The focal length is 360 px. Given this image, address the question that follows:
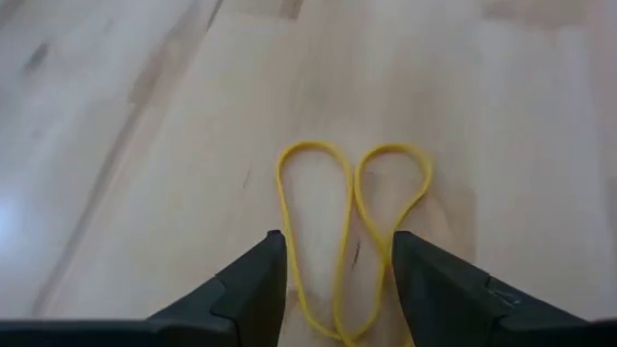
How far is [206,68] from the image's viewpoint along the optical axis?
0.171 m

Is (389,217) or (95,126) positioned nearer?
(389,217)

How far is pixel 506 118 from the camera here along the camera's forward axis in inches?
5.70

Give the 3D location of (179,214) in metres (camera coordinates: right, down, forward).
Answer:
(-0.049, 0.016, 0.135)

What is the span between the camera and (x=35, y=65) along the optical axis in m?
0.181

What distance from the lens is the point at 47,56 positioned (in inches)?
7.22

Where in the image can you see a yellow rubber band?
[352, 241]

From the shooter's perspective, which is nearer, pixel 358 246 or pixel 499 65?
pixel 358 246

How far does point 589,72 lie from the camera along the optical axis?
0.153 metres

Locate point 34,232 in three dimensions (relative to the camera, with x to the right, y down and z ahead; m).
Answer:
(-0.106, 0.023, 0.135)

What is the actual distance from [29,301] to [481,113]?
7.31 inches

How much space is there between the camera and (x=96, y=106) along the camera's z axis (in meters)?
0.164

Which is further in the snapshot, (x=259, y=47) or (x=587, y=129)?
(x=259, y=47)

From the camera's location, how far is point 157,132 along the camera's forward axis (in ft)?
0.506

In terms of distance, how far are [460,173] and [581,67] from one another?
0.080 m

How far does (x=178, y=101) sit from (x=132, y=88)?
0.026m

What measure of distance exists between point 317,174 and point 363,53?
0.068 meters

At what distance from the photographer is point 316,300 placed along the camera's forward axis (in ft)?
0.381
